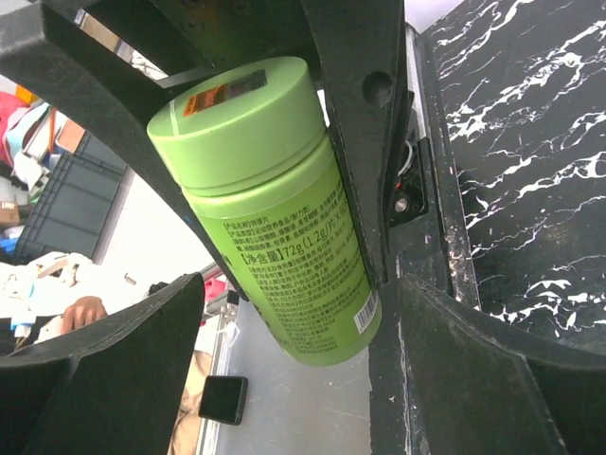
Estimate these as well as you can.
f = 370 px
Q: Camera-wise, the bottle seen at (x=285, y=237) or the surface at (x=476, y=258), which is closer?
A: The bottle seen at (x=285, y=237)
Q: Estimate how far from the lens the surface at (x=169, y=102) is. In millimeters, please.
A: 116 mm
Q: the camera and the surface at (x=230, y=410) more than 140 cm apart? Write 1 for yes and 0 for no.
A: 0
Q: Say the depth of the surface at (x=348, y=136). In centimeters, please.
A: 10.7 cm
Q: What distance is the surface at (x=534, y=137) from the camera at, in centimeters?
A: 40.4 cm
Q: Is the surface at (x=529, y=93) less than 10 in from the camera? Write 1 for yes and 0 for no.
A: 0
